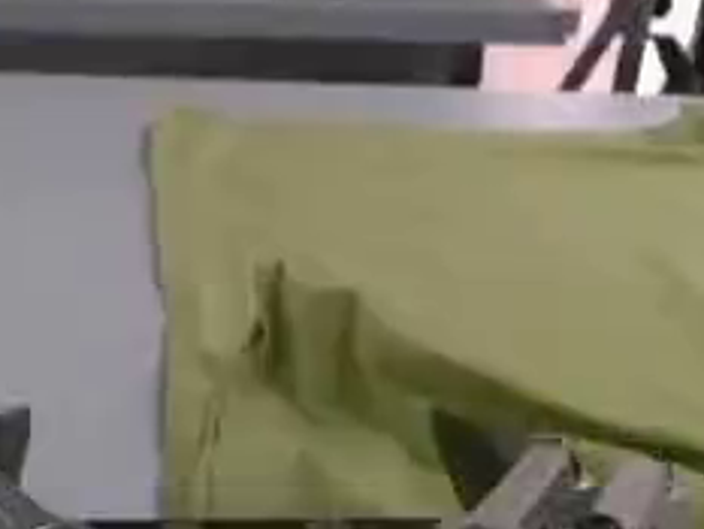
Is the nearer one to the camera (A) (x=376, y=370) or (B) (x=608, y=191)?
(A) (x=376, y=370)

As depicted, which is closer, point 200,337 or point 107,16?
point 200,337

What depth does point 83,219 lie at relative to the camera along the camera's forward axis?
0.392 meters

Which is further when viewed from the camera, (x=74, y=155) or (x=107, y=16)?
(x=107, y=16)

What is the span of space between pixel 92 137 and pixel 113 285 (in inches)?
5.80

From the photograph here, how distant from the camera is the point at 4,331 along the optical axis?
1.025ft

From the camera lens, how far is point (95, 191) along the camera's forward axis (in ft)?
1.368

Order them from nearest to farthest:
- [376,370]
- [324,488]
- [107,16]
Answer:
[324,488], [376,370], [107,16]

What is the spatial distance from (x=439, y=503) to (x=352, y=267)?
0.129 metres

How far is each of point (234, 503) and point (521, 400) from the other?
9.0 cm

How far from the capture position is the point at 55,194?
1.343 feet

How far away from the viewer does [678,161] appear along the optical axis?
521 millimetres

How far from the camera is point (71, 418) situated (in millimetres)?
277

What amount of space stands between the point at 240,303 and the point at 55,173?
13.7 cm

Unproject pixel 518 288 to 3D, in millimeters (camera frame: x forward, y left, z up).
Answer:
(382, -58, -8)

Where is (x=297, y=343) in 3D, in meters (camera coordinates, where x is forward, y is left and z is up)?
(0.306, 0.018, -0.023)

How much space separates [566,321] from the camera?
36.3cm

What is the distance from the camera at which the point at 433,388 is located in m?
0.296

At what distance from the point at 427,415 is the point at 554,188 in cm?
20.8

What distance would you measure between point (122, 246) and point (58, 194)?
0.055 meters

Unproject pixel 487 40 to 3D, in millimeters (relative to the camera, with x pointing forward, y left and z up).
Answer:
(1083, -140, 238)

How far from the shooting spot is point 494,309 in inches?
14.38

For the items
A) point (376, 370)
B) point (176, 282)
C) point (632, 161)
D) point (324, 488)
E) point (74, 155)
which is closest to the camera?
point (324, 488)
